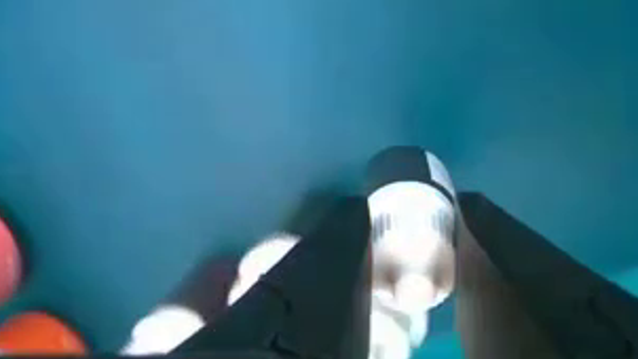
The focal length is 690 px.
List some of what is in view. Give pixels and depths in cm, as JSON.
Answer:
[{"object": "small white-capped bottle", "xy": [406, 214], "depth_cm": 11.1}]

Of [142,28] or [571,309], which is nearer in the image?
[571,309]

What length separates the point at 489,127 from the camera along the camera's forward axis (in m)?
0.16

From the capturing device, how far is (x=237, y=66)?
0.17 m

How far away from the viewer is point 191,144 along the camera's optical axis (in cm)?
18.2

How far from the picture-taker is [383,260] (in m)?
0.11

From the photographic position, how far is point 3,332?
0.672ft

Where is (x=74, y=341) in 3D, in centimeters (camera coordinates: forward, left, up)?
(21.2, 7.2, -4.7)

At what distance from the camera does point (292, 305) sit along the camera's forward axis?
2.81 inches

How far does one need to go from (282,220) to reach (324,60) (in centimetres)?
4.5

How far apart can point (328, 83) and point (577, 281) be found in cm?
10.0

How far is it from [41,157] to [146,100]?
0.133 feet

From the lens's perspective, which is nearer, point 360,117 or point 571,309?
point 571,309

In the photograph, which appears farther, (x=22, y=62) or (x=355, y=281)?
(x=22, y=62)

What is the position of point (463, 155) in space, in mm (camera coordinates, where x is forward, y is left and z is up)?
(160, -34, 6)

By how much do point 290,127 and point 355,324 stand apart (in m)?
0.10

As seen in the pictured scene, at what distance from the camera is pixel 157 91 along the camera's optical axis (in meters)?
0.18

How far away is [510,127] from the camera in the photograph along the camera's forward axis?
6.08 inches
